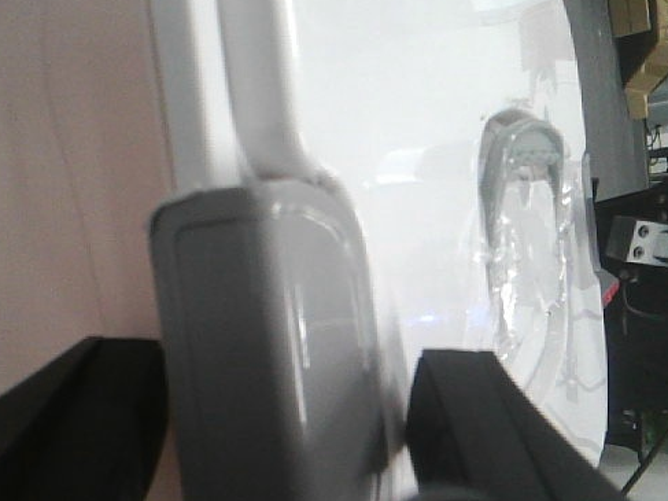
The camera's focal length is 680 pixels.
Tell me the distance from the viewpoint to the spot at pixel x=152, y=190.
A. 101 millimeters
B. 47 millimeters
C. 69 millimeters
A
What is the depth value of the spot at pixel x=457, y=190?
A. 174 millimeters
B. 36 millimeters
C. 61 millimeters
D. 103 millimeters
A
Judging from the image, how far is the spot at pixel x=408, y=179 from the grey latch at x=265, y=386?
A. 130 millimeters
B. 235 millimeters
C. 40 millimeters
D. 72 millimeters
D
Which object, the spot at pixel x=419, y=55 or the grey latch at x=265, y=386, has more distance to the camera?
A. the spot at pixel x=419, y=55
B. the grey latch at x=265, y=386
A
